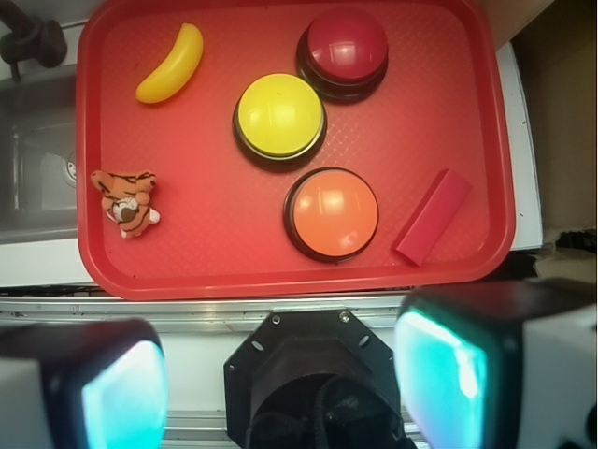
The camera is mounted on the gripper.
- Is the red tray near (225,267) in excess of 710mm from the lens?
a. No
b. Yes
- a.
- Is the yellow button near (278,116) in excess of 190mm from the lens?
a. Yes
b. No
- a.
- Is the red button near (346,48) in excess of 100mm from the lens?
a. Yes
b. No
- a.
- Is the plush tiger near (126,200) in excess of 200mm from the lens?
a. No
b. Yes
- b.
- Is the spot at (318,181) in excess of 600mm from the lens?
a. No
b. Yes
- a.
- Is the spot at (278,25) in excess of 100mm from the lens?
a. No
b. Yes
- b.
